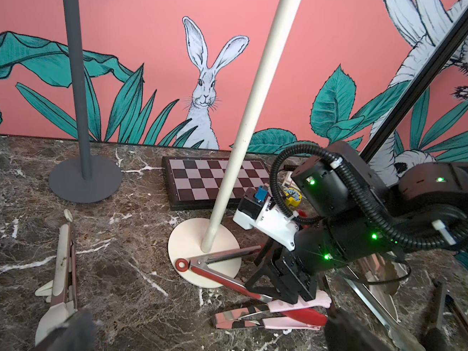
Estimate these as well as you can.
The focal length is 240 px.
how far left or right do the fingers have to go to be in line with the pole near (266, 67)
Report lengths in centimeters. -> Right 6 centimeters.
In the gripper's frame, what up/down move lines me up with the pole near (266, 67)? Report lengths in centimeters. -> Up 8 centimeters.
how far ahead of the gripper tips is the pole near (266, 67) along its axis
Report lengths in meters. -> About 0.21 meters.
